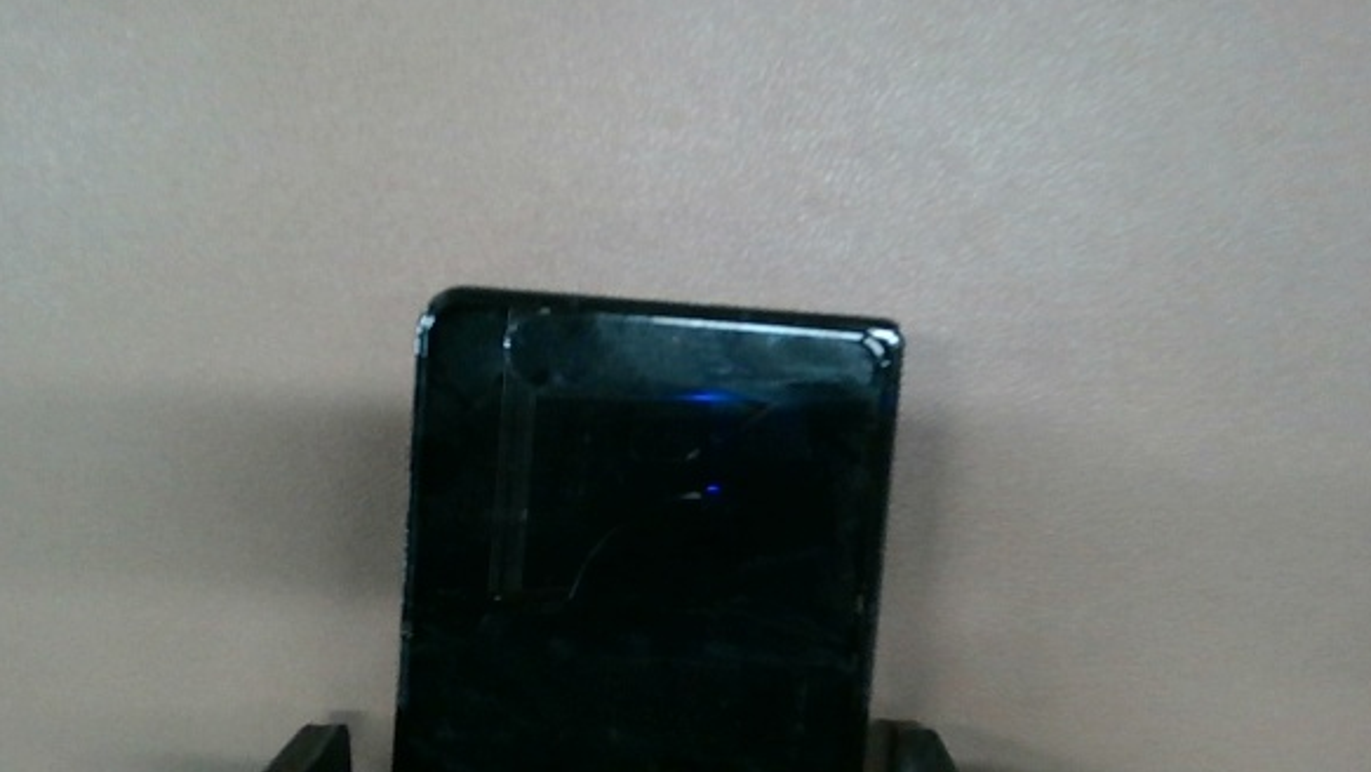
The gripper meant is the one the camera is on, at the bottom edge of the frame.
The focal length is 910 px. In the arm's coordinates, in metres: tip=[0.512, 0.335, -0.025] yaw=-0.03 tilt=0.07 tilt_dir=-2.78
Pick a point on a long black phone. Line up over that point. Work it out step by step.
Long black phone: pixel (645, 634)
Spot straight below the gripper: (622, 750)
Gap right in the picture ≈ 0.008 m
Gap up in the picture ≈ 0.032 m
Picture right, in the arm's axes = (cos(yaw), sin(yaw)) = (cos(-0.03), sin(-0.03)) = (1.000, -0.030)
Picture up, in the arm's axes = (-sin(yaw), cos(yaw)) = (0.030, 1.000)
Move = gap right × picture right + gap up × picture up = 0.008 × (1.000, -0.030) + 0.032 × (0.030, 1.000) = (0.009, 0.032) m
Goal = tip + move = (0.512, 0.335) + (0.009, 0.032) = (0.521, 0.367) m
Length of the move = √(0.009² + 0.032²) = 0.033 m
Lined up before moving (within 0.02 m)? 0.033 ≥ 0.02, so no
